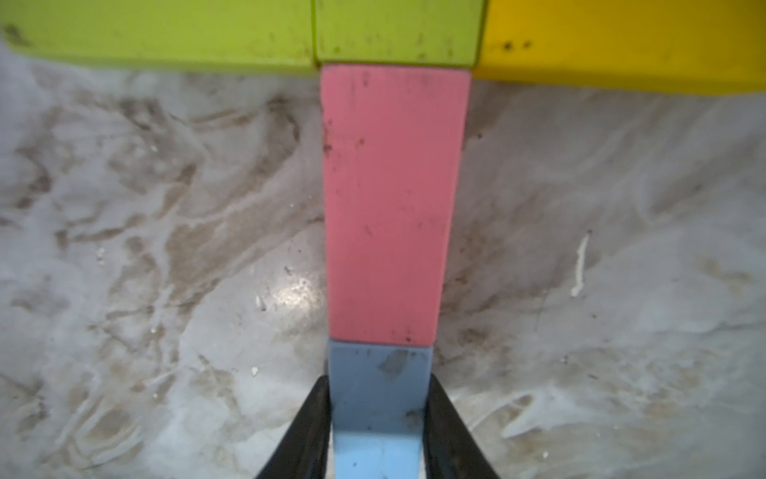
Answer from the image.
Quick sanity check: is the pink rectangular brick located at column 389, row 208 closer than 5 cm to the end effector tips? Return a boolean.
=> False
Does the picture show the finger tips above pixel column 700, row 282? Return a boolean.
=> False.
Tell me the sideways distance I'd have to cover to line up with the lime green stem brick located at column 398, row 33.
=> Best guess: 0.3 cm right.
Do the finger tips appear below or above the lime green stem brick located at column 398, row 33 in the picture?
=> The finger tips appear below the lime green stem brick located at column 398, row 33 in the picture.
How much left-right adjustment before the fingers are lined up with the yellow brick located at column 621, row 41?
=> Estimate: 4.3 cm right.
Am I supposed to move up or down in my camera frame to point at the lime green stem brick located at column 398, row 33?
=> Direction: up.
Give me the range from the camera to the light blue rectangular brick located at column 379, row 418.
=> Depth: 8.1 cm.
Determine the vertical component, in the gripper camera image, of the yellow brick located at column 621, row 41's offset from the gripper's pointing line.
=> Estimate: 9.6 cm up.
